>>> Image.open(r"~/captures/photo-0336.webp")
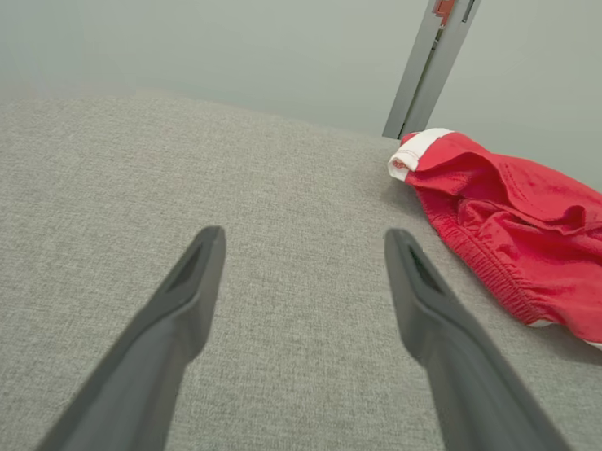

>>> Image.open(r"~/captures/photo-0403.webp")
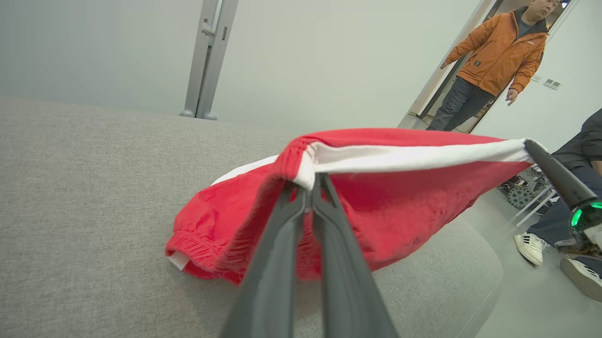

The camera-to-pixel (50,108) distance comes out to 299 mm.
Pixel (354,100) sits 993 mm from the camera.
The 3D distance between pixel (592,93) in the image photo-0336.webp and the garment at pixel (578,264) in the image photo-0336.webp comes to 623 mm.
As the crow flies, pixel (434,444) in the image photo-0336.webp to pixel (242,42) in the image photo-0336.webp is 652 mm.
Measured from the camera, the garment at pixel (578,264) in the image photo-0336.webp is 251 mm away.
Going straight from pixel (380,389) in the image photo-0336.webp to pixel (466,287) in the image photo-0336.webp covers 100 mm.
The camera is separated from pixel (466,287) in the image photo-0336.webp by 253 mm.
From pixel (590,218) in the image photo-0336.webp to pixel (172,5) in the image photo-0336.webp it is 646 mm.
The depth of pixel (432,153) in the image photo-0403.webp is 130 mm.
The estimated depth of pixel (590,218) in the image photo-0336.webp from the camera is 258 mm.
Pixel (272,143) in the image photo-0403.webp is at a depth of 447 mm.
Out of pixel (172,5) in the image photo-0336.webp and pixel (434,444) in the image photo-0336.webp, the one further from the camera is pixel (172,5) in the image photo-0336.webp.
